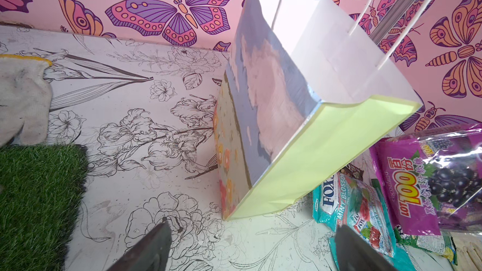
Measured sideways from the fingers, the position of the magenta grape bag located at [452, 171] is 26.9 centimetres to the right.
In gripper coordinates, the offset from the fingertips to the paper bag located at [308, 103] is 3.5 centimetres to the right, 4.9 centimetres up and 5.0 centimetres forward.
Looking down the gripper's axis, the fingertips are behind the magenta grape bag located at [452, 171] by 13.5 centimetres.
